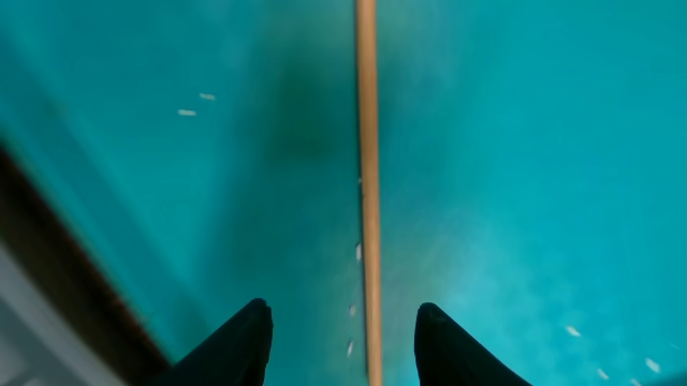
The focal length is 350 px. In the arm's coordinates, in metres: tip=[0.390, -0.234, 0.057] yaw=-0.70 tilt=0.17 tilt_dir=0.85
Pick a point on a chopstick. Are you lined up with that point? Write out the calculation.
Chopstick: at (366, 193)
Where the gripper would land: (342, 240)
Gap right in the picture ≈ 0.009 m
Gap up in the picture ≈ 0.021 m
Picture right, in the arm's axes = (cos(yaw), sin(yaw)) = (cos(-0.70), sin(-0.70)) = (0.765, -0.644)
Picture up, in the arm's axes = (-sin(yaw), cos(yaw)) = (0.644, 0.765)
Move = gap right · picture right + gap up · picture up = 0.009 · (0.765, -0.644) + 0.021 · (0.644, 0.765) = (0.020, 0.010) m
Goal = tip + move = (0.390, -0.234) + (0.020, 0.010) = (0.410, -0.224) m
Length of the move = √(0.020² + 0.010²) = 0.022 m
Lined up (within 0.02 m)? 0.022 ≥ 0.02, so no
